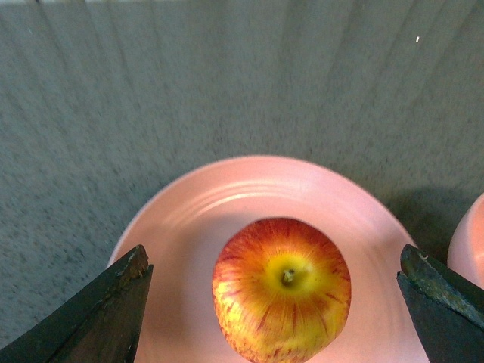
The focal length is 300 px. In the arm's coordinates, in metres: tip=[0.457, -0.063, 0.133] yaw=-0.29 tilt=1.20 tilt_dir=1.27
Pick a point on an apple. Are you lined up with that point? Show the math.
Apple: pixel (281, 289)
Going straight down, the gripper lands at: (256, 289)
Error right in the image ≈ 0.012 m
Error up in the image ≈ 0.002 m
Image right, in the arm's axes = (cos(yaw), sin(yaw)) = (cos(-0.29), sin(-0.29)) = (0.958, -0.286)
Image up, in the arm's axes = (-sin(yaw), cos(yaw)) = (0.286, 0.958)
Move = error right * image right + error up * image up = 0.012 * (0.958, -0.286) + 0.002 * (0.286, 0.958) = (0.012, -0.002) m
Goal = tip + move = (0.457, -0.063) + (0.012, -0.002) = (0.469, -0.065) m
Length of the move = sqrt(0.012^2 + (-0.002)^2) = 0.012 m
Lined up (within 0.02 m)? 0.012 < 0.02, so yes
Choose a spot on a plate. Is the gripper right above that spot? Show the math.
Plate: pixel (228, 197)
Going straight down, the gripper lands at: (256, 289)
Error right in the image ≈ -0.015 m
Error up in the image ≈ 0.087 m
Image right, in the arm's axes = (cos(yaw), sin(yaw)) = (cos(-0.29), sin(-0.29)) = (0.958, -0.286)
Image up, in the arm's axes = (-sin(yaw), cos(yaw)) = (0.286, 0.958)
Move = error right * image right + error up * image up = -0.015 * (0.958, -0.286) + 0.087 * (0.286, 0.958) = (0.011, 0.088) m
Goal = tip + move = (0.457, -0.063) + (0.011, 0.088) = (0.468, 0.025) m
Length of the move = sqrt(0.011^2 + 0.088^2) = 0.089 m
Lined up (within 0.02 m)? 0.089 >= 0.02, so no
